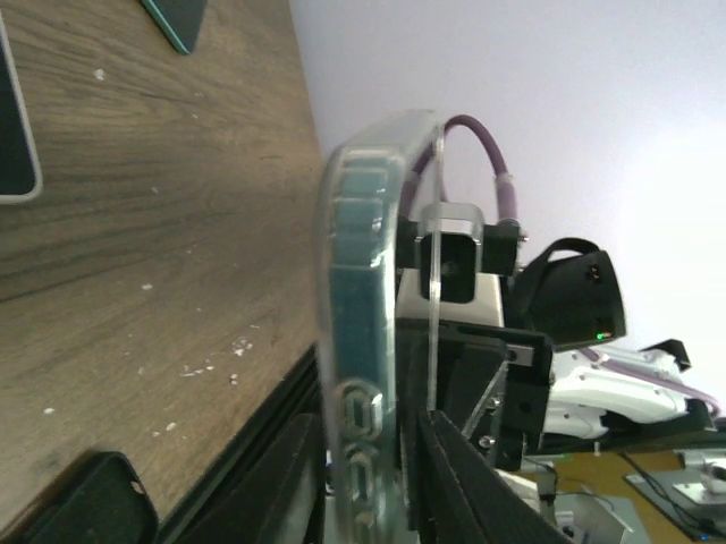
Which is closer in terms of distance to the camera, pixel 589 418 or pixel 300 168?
pixel 589 418

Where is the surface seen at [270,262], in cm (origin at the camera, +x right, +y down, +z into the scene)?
(-11.4, -1.6, 52.2)

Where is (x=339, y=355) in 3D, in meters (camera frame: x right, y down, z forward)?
(-0.005, 0.014, 0.081)

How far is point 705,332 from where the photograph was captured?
0.745 metres

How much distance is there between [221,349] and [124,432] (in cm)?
12.4

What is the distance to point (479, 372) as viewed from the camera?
191mm

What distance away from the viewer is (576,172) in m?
0.725

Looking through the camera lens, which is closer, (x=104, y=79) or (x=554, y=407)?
(x=104, y=79)

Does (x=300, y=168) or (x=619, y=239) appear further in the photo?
(x=619, y=239)

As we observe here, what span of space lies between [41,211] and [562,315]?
12.24 inches

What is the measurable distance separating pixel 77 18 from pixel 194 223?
0.539 feet

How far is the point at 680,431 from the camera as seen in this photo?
1.354 ft

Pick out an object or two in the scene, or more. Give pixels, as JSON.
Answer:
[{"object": "clear case", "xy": [435, 329]}]

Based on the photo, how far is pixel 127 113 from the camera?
329 mm

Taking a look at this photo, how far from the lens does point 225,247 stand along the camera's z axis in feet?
1.416

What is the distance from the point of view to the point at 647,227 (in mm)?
722

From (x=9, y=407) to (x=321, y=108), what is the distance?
67.6 cm

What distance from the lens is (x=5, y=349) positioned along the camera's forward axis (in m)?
0.223
